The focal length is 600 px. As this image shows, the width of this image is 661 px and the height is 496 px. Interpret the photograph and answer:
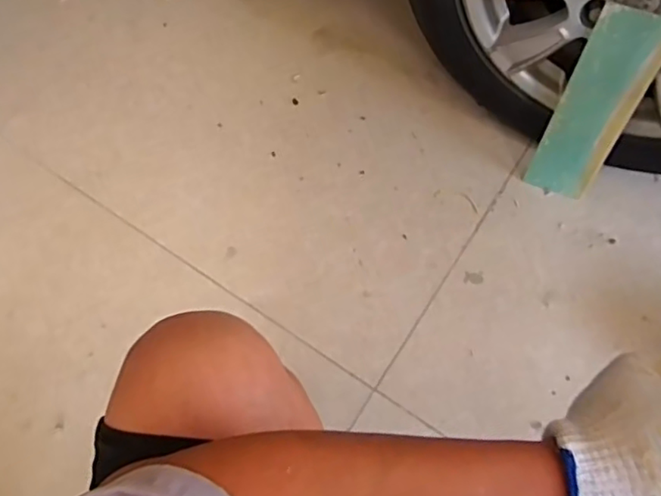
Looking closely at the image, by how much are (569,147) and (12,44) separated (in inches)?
40.10

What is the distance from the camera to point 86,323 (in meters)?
0.940

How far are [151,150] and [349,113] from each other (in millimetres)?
357

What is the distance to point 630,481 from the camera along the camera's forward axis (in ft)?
1.053

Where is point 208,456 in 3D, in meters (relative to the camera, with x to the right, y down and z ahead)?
(-0.063, 0.108, 0.320)

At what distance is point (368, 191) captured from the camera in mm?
1015

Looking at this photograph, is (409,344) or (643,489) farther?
(409,344)

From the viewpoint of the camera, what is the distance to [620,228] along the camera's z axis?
0.988 m

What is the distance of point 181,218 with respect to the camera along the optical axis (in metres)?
1.002

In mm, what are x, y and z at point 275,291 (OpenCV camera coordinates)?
(-87, 67, 958)

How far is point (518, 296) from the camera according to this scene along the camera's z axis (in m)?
0.955

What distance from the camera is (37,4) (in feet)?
3.827

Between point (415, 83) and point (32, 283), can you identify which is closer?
point (32, 283)

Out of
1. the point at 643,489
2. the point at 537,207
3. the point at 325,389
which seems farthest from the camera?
the point at 537,207

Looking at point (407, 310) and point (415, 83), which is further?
point (415, 83)

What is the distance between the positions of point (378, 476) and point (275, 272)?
2.182 ft

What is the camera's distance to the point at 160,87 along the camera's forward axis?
3.643ft

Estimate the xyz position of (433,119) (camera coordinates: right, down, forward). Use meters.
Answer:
(0.186, -0.233, 1.075)

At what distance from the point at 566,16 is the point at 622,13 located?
85 mm

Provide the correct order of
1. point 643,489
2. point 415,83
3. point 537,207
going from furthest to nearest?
point 415,83, point 537,207, point 643,489

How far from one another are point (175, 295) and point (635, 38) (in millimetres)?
751

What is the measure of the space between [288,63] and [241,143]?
202mm

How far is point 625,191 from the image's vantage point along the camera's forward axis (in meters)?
0.995
